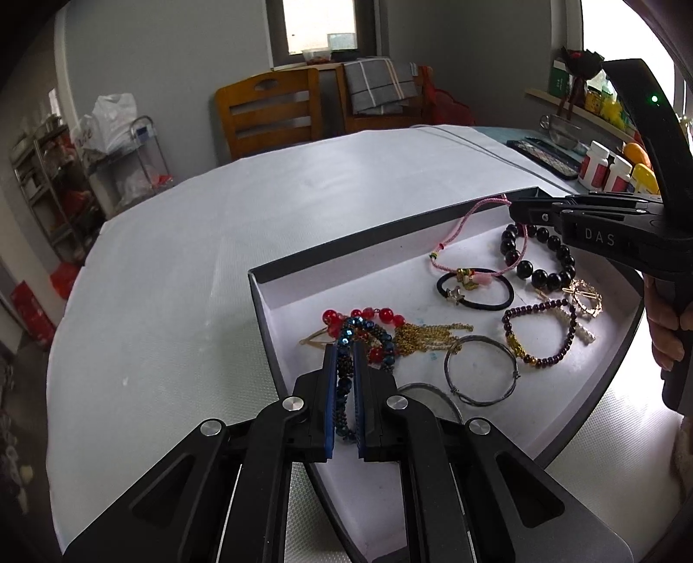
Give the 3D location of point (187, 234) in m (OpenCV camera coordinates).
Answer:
(-0.183, -0.059, 0.264)

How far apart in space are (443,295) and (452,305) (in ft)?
0.034

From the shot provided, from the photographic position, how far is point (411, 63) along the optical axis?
798mm

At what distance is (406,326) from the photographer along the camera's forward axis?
16.4cm

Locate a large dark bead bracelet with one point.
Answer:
(537,255)

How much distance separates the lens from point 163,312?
190mm

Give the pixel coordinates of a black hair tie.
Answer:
[474, 288]

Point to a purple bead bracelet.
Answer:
(542, 333)

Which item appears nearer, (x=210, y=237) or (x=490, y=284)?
(x=490, y=284)

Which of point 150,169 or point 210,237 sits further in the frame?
point 150,169

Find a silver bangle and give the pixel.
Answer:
(481, 372)

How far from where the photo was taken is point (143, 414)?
0.131 meters

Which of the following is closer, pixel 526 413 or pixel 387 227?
pixel 526 413

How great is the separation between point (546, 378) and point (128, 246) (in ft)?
1.510

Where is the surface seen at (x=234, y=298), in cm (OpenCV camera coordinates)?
(-8.8, 0.9, 19.7)

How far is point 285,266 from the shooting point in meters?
0.163

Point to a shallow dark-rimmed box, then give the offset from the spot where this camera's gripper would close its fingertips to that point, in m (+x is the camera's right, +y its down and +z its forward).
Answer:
(390,229), offset (0.031, -0.074, 0.049)

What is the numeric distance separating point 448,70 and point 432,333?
1343 millimetres

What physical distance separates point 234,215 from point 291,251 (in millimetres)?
108

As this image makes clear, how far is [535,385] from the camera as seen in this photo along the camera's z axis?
0.128 m

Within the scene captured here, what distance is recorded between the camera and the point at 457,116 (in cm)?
87.4

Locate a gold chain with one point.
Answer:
[429,335]

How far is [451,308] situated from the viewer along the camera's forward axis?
174 mm
